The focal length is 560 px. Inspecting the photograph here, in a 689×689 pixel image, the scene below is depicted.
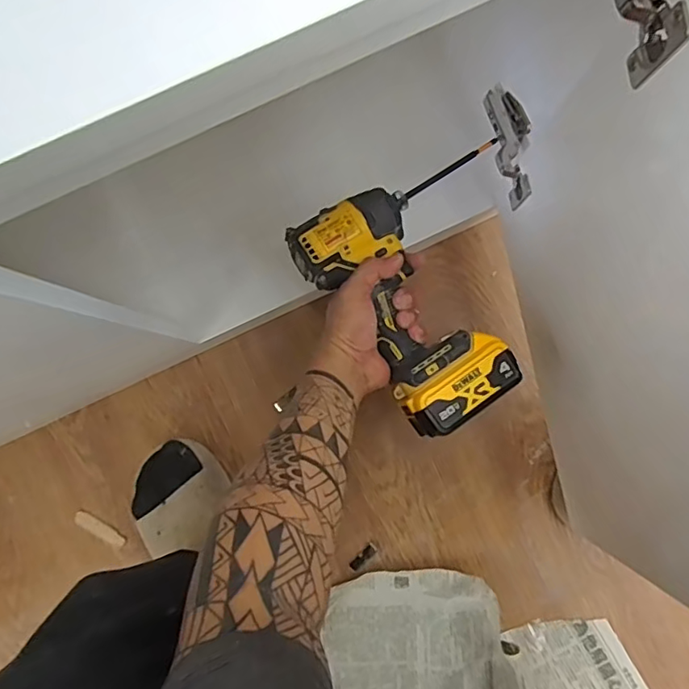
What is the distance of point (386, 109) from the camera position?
0.693 m

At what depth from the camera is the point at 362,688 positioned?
2.373 ft

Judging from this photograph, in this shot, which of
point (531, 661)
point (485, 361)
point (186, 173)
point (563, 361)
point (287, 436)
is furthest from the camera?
point (531, 661)

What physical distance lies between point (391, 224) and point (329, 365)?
16.0 cm

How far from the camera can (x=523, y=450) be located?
74.3 centimetres

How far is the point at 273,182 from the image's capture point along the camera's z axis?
27.03 inches

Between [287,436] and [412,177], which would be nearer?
[287,436]

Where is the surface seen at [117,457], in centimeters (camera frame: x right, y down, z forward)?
(-30.6, 15.2, 75.5)

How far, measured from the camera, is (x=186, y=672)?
0.902ft

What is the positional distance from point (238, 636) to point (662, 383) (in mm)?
357

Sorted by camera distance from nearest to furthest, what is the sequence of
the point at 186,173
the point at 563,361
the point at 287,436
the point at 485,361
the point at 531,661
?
the point at 287,436
the point at 485,361
the point at 563,361
the point at 186,173
the point at 531,661

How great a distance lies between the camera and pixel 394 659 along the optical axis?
0.720 m

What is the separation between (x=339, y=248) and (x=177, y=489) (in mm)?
371

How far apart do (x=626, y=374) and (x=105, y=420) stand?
0.632m

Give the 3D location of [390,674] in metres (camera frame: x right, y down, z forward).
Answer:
(0.059, 0.426, 0.725)

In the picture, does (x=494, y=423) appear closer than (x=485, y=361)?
No

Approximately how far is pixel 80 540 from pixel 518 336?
0.635 metres

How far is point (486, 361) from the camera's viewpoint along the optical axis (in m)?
0.527

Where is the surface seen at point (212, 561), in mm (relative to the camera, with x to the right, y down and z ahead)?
(-80, 133, 342)

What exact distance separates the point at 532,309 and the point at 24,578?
2.388 ft

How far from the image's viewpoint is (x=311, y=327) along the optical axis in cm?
75.2

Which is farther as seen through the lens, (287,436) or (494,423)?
(494,423)

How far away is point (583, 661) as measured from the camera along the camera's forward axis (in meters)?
0.723
